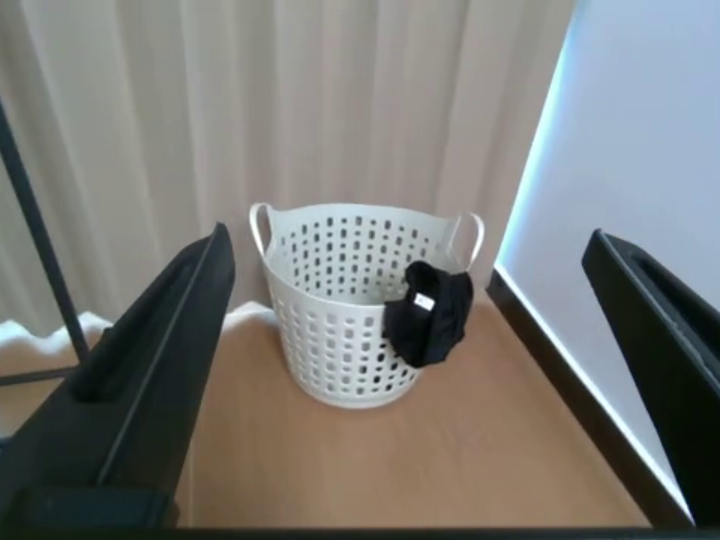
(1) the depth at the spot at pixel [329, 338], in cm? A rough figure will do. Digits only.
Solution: 90
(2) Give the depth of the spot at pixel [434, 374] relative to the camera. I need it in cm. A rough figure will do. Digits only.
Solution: 115
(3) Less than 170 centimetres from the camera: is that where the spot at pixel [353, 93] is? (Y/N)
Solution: Y
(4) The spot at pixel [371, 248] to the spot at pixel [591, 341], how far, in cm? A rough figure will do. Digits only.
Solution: 53
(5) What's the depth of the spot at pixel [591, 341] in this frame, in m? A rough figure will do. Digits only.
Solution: 1.01
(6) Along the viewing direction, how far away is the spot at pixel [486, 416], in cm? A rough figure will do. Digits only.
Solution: 106
